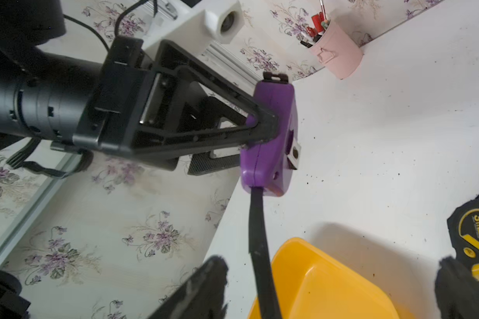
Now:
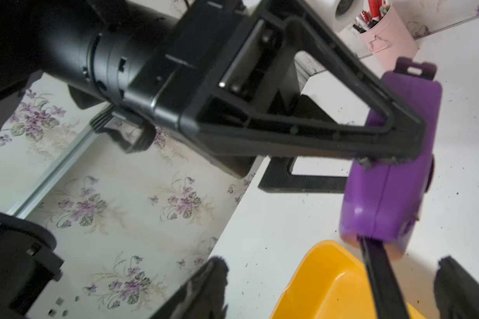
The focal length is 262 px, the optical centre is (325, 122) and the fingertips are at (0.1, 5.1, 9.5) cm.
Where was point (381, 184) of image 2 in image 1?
[256, 155]
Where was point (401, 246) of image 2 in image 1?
[275, 186]
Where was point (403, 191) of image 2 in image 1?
[269, 155]
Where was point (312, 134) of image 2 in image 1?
[208, 138]
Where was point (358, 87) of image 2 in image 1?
[234, 102]
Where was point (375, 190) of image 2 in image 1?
[253, 159]
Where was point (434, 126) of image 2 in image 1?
[286, 117]
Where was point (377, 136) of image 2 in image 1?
[250, 130]
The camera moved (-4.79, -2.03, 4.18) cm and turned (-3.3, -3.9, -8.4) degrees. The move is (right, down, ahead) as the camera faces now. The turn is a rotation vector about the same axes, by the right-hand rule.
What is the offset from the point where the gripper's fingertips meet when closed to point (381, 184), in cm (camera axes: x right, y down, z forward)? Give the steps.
Match in image 1: (256, 155)
Lens distortion: small
Without the rotation = (256, 155) rotated by (3.3, 3.9, 8.4) degrees = (272, 131)
Disparity in x = 272 - 381 = -109 px
Pixels from centre = 272 - 325 = -53 px
Depth = (focal length * move right - pixels from centre * move ahead) / disparity = (262 * (-4.79) - (-53) * 4.18) / (-109) = (-1254.98 - (-221.54)) / (-109) = -1033.44 / (-109) = 9.5 cm
Right of the camera = (x - centre x) * depth / focal length = (381 - 325) * 9.5 / 262 = 2.0 cm
Down from the camera = (y - centre y) * depth / focal length = (184 - 122) * 9.5 / 262 = 2.2 cm
Offset = (right, down, depth) - fingertips = (2.0, 2.2, 9.5) - (0.1, 5.1, 9.5) = (1.9, -2.9, 0.0) cm
Between the fingers? no
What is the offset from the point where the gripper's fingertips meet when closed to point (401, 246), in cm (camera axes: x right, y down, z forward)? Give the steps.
Match in image 1: (275, 186)
Lens distortion: small
Without the rotation = (275, 186) rotated by (3.3, 3.9, 8.4) degrees = (286, 163)
Disparity in x = 286 - 401 = -115 px
Pixels from centre = 286 - 325 = -39 px
Depth = (focal length * move right - pixels from centre * move ahead) / disparity = (262 * (-4.79) - (-39) * 4.18) / (-115) = (-1254.98 - (-163.02)) / (-115) = -1091.96 / (-115) = 9.5 cm
Right of the camera: about 2.7 cm
Down from the camera: about 4.2 cm
Offset = (right, down, depth) - fingertips = (2.7, 4.2, 9.5) - (0.1, 5.1, 9.5) = (2.6, -0.9, 0.0) cm
Between the fingers? maybe
